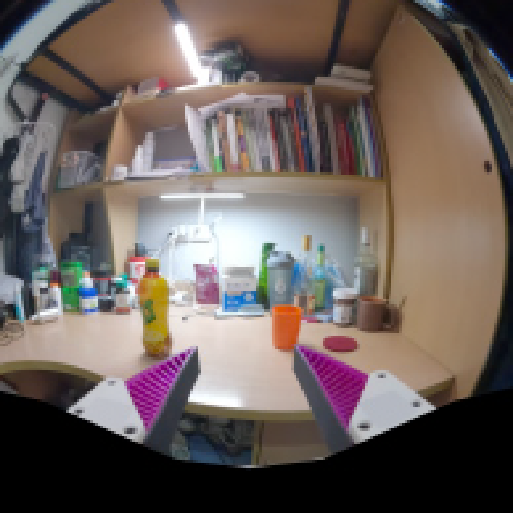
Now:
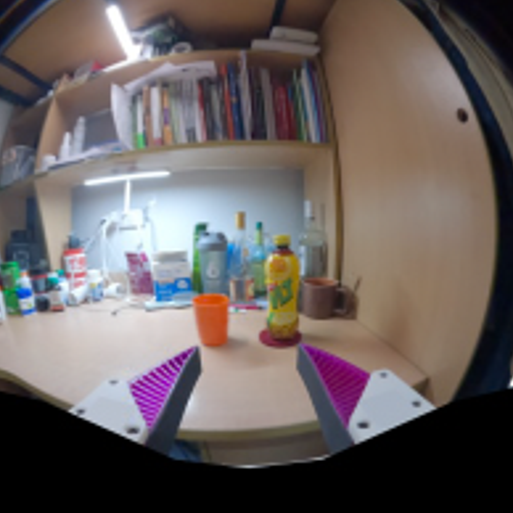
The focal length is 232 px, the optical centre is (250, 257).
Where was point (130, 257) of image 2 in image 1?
[198, 269]
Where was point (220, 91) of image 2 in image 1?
[289, 123]
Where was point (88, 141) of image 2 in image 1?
[158, 156]
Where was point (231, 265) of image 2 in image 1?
[296, 282]
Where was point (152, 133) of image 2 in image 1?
[229, 158]
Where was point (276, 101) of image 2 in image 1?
[338, 137]
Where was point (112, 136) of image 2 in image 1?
[179, 153]
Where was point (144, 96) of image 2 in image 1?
[220, 122]
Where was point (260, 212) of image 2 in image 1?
[320, 235]
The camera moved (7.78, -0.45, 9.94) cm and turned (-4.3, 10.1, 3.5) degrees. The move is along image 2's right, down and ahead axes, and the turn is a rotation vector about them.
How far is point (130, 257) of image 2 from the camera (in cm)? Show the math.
In image 1: (198, 269)
Lens distortion: too large to triangulate
Depth by eye ≈ 75.9 cm
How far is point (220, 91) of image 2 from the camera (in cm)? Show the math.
In image 1: (289, 123)
Lens distortion: too large to triangulate
Depth by eye ≈ 57.1 cm
